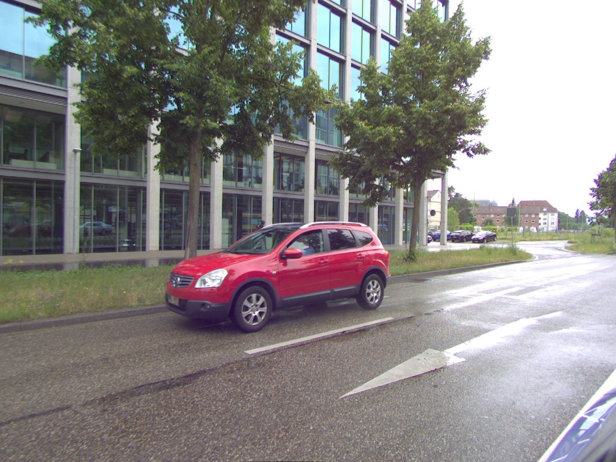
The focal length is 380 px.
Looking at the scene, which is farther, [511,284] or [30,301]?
[511,284]

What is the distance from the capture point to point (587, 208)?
38075 mm

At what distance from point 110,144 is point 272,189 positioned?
15.2 metres

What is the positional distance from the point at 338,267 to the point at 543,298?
5224 millimetres

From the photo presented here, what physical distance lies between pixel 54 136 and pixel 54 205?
11.2 ft

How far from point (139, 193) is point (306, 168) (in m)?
11.4

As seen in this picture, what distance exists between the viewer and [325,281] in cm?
650

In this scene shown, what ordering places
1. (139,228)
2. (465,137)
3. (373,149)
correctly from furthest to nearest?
(139,228), (465,137), (373,149)

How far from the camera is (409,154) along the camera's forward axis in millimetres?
17111

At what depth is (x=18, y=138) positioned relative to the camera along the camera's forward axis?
25185 millimetres

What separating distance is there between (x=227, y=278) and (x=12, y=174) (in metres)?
16.8

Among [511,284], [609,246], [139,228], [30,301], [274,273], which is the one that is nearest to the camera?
[274,273]

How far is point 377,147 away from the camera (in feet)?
50.8

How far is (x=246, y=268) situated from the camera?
5547 millimetres

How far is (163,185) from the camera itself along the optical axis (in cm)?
2145

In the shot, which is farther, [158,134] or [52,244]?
[52,244]

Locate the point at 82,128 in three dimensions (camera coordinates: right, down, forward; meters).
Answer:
(-6.36, -2.78, 10.43)

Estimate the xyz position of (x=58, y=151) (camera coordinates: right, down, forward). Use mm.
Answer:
(-13046, -4005, 19232)

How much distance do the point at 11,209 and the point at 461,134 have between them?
20165mm

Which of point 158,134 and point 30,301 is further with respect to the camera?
point 158,134

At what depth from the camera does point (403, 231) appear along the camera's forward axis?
34.9 m

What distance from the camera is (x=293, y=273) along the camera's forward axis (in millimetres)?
6050

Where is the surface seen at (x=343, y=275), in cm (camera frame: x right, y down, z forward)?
(61, 75, 678)
